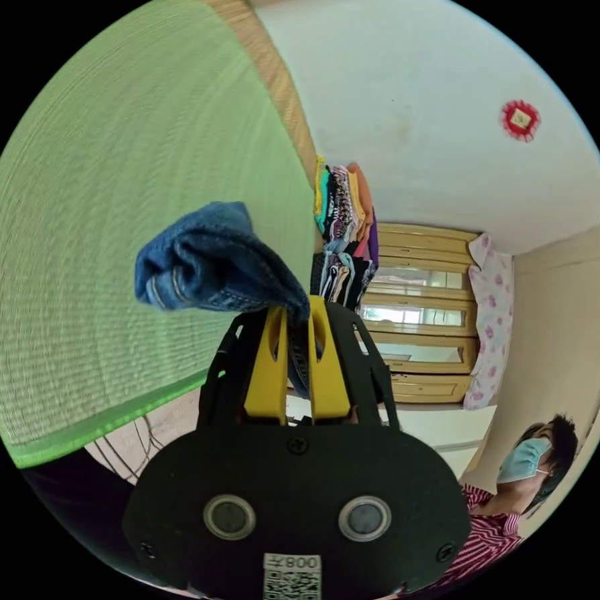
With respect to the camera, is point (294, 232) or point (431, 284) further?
point (431, 284)

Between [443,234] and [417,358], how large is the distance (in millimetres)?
1245

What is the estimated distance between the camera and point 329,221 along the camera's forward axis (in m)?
0.954

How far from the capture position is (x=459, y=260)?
4.629 ft

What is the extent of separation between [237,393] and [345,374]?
0.147ft

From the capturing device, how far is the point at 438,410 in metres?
1.438

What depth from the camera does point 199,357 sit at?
0.264m

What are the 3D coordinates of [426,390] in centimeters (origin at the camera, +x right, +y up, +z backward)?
(127.7, -90.3, -151.5)

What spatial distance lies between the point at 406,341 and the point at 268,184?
175.7 cm

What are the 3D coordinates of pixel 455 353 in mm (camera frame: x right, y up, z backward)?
(1569, -529, -1465)

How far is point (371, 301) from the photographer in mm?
1750

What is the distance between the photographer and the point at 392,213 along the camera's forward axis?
145.7 cm

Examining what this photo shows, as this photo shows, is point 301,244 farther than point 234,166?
Yes

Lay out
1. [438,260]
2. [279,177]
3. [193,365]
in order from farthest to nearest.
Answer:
[438,260]
[279,177]
[193,365]

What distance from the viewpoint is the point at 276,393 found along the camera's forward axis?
0.067 metres

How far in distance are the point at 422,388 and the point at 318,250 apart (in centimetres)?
168.6

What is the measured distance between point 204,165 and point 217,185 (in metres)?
0.047

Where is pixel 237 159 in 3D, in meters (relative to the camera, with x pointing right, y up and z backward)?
(-0.126, 0.285, -0.309)

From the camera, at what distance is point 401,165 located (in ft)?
2.803

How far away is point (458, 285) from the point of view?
1.454 metres

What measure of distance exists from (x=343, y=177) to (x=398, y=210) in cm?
78.8

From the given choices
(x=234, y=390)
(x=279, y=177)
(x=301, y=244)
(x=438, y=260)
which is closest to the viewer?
(x=234, y=390)

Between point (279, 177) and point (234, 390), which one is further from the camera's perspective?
point (279, 177)
